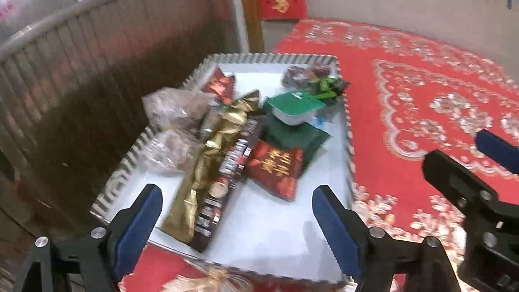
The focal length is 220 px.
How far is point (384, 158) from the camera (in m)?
0.21
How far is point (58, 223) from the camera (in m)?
0.28
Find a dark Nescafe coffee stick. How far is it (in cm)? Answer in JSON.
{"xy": [230, 178], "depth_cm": 19.3}
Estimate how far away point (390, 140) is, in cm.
22.3
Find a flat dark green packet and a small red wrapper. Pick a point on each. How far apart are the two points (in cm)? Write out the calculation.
Flat dark green packet: pixel (297, 137), depth ≈ 22.3 cm
Small red wrapper: pixel (220, 85), depth ≈ 31.6 cm
Difference in the image plane ≈ 11.0 cm
Depth difference = 31.6 - 22.3 = 9.3 cm
Total distance = sqrt(difference in the image plane^2 + depth difference^2) = sqrt(11.0^2 + 9.3^2) = 14.4 cm
